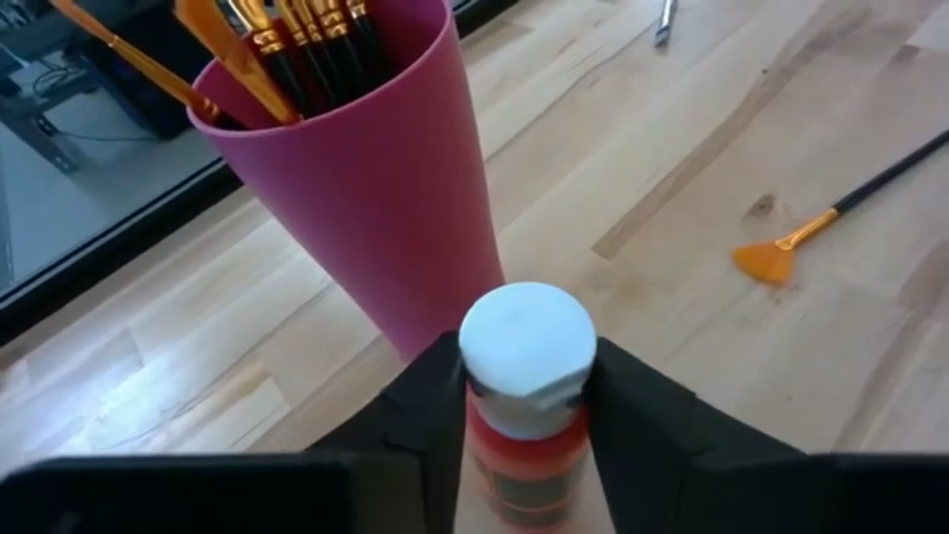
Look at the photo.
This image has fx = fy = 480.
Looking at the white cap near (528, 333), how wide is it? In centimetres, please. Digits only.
2.5
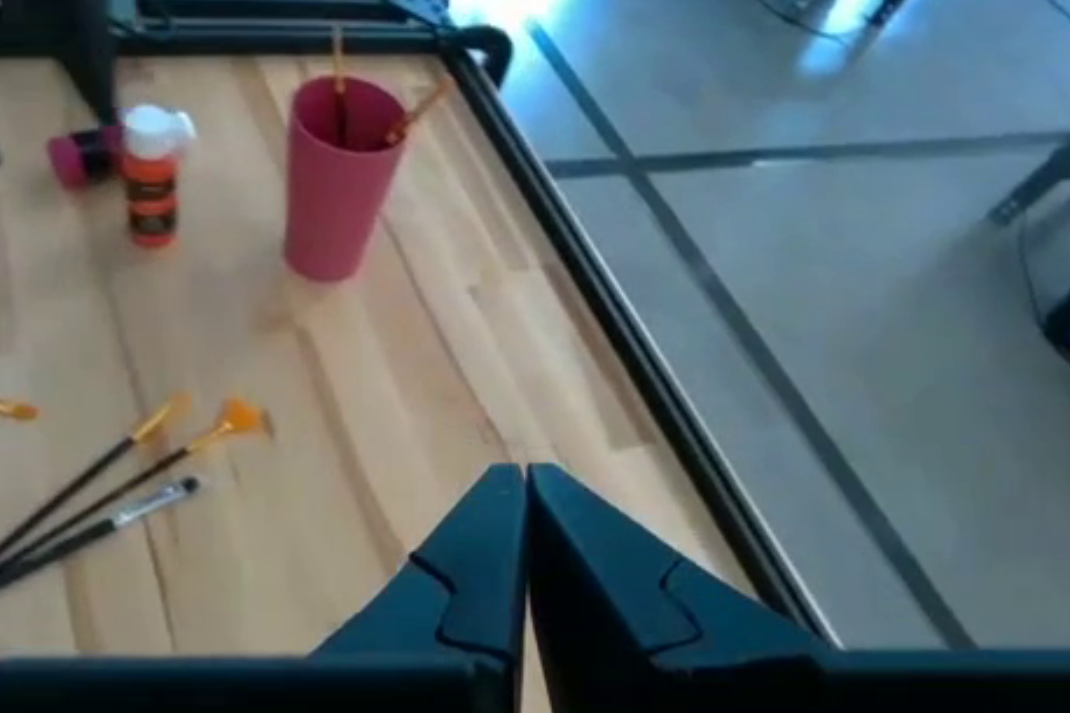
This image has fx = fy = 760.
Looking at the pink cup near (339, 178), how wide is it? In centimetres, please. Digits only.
6.7
